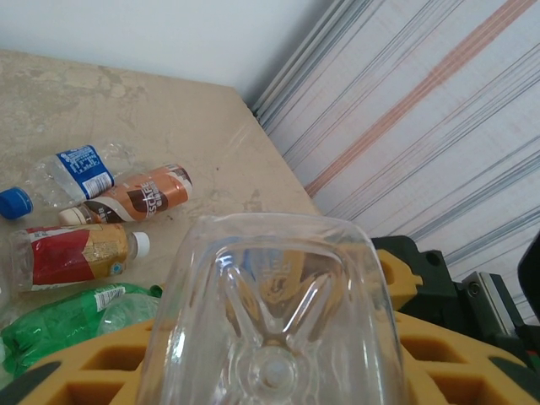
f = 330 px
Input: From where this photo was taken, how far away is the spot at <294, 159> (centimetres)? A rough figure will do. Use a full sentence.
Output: The distance from the camera to the spot at <294, 159> is 85 cm.
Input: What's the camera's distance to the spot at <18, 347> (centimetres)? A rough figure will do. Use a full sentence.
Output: Seen from the camera, the spot at <18, 347> lies at a depth of 26 cm.
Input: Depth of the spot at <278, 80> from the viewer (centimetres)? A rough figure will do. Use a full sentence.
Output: Measured from the camera, the spot at <278, 80> is 84 cm away.
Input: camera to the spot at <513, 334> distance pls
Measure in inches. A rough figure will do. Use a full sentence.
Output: The spot at <513, 334> lies at roughly 5 in from the camera.
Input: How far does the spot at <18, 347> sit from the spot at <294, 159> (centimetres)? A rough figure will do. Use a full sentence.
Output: The actual distance between the spot at <294, 159> and the spot at <18, 347> is close to 68 cm.
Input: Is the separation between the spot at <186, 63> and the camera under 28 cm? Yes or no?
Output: no
